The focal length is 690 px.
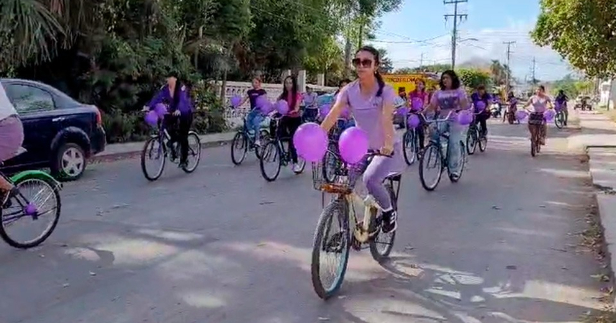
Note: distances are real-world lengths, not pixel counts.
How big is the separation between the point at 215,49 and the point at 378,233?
1798cm

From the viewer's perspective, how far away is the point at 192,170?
12359mm

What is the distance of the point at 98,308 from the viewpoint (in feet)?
16.1

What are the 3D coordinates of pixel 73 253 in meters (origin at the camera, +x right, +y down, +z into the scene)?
(-2.20, 0.86, 6.45)

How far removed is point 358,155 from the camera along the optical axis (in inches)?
199

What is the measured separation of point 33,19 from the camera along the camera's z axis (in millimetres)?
13312

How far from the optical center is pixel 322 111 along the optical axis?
14.9 meters

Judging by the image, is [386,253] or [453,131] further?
[453,131]

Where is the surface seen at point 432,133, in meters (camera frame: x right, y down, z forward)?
(2.03, -0.46, 11.19)

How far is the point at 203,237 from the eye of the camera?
718 cm

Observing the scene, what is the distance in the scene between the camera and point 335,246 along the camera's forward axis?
525 cm

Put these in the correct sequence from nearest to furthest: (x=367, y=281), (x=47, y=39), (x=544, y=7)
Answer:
1. (x=367, y=281)
2. (x=47, y=39)
3. (x=544, y=7)

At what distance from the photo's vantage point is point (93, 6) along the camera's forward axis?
1661 cm

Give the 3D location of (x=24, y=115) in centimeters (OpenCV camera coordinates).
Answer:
(-424, -69, 1028)

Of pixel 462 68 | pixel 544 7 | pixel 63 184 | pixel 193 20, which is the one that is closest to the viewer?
pixel 63 184

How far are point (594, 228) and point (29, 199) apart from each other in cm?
626

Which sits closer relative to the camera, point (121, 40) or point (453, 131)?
point (453, 131)

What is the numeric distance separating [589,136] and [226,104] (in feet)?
41.9

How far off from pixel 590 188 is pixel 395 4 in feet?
91.6

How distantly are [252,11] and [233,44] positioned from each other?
6.32ft

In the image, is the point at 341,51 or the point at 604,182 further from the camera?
the point at 341,51

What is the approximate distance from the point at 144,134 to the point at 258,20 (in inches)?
341

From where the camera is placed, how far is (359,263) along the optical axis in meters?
6.24
